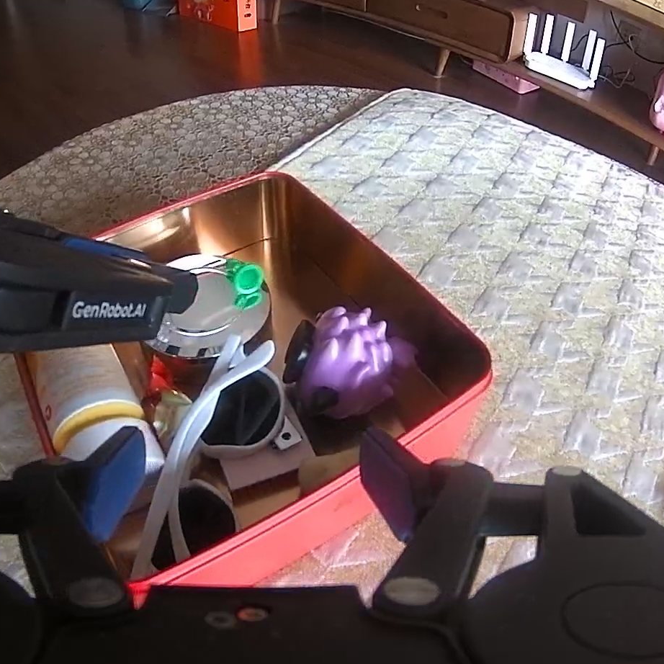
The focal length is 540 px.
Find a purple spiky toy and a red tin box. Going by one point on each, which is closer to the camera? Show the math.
Purple spiky toy: pixel (350, 359), depth ≈ 23.0 cm
Red tin box: pixel (472, 391), depth ≈ 20.5 cm
Compare the depths: 20.5 < 23.0
Closer to the camera: red tin box
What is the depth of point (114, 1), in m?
2.66
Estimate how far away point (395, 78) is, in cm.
165.8
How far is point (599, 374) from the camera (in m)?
0.27
